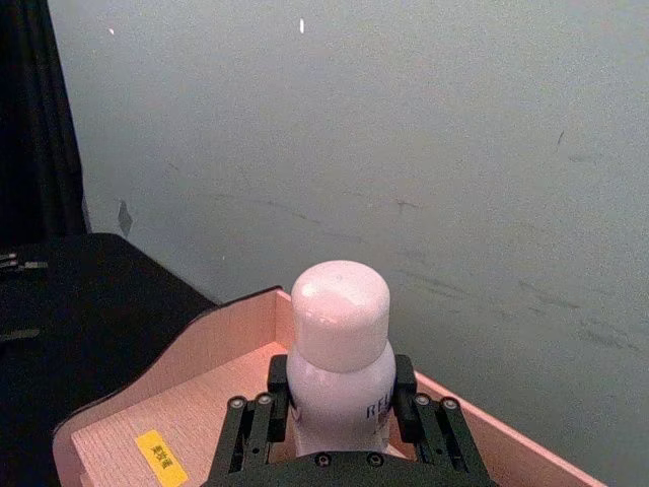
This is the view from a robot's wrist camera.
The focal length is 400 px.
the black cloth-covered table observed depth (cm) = 56
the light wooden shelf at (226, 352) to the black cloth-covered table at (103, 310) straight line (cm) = 31
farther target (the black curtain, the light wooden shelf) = black curtain
